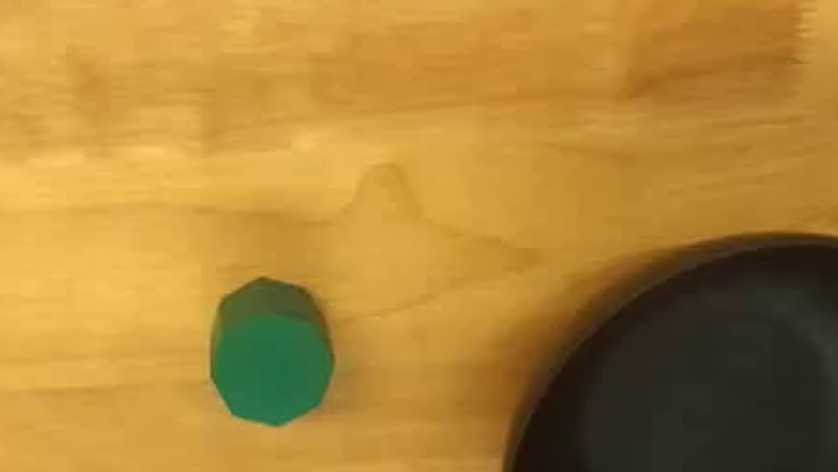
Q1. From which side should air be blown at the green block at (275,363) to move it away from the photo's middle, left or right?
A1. Right

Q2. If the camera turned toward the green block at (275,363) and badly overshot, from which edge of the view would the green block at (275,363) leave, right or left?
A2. Right

